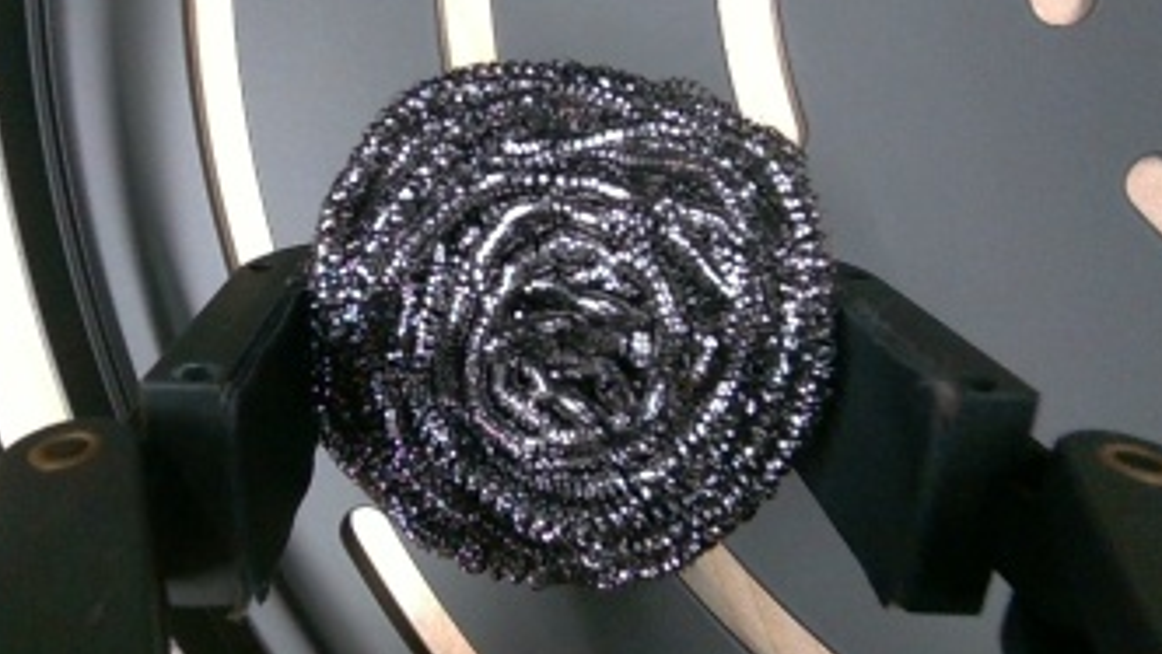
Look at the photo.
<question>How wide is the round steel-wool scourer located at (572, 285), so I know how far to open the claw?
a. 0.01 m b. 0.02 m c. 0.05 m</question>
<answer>c.</answer>
